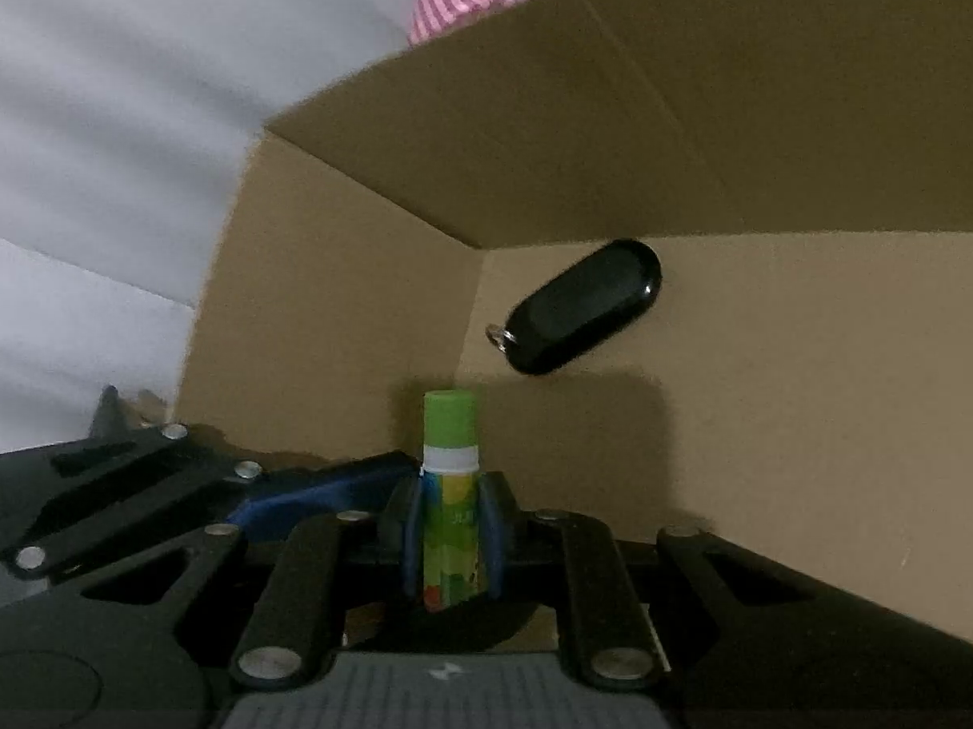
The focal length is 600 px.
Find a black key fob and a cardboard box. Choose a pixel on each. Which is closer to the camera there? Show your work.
Black key fob: at (600, 293), depth ≈ 19.9 cm
Cardboard box: at (831, 121), depth ≈ 10.8 cm
Depths: 10.8 < 19.9
Answer: cardboard box
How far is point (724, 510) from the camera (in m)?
0.17
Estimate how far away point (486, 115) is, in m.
0.16
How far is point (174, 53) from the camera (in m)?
0.91
